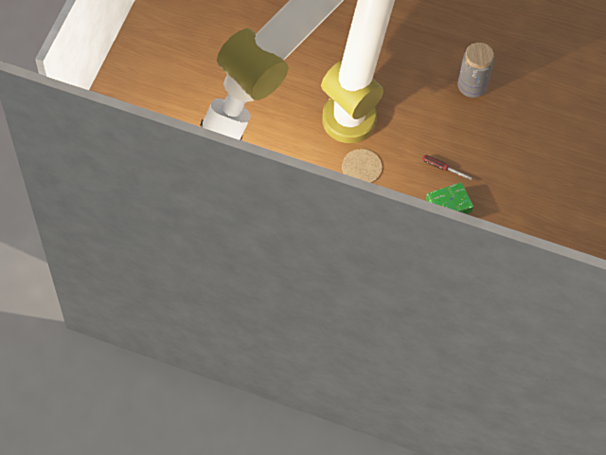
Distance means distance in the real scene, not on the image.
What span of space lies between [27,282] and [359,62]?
1436 millimetres

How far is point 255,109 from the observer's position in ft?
12.151

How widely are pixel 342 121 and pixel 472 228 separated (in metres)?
0.761

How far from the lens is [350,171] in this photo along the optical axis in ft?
11.894

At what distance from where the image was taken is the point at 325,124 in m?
3.658

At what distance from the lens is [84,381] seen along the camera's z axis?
4.231 m

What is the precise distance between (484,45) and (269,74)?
2.615 ft

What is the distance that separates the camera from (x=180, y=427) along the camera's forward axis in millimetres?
4177

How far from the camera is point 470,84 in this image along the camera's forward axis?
3683mm

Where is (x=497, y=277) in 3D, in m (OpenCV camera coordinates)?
(0.405, 0.104, 3.102)

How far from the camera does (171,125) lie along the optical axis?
9.978ft

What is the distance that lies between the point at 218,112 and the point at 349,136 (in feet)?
1.854

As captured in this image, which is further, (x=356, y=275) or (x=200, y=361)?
(x=200, y=361)

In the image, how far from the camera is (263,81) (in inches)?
119.65

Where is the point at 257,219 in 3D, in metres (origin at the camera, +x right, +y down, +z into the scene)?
(-0.101, -0.018, 3.267)

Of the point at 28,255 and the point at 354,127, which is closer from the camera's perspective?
the point at 354,127

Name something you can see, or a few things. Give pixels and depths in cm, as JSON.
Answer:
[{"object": "jar", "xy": [475, 69], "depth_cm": 362.3}, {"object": "screwdriver", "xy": [441, 165], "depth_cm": 362.3}]

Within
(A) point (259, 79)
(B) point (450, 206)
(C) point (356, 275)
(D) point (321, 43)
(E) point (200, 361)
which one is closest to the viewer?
(A) point (259, 79)
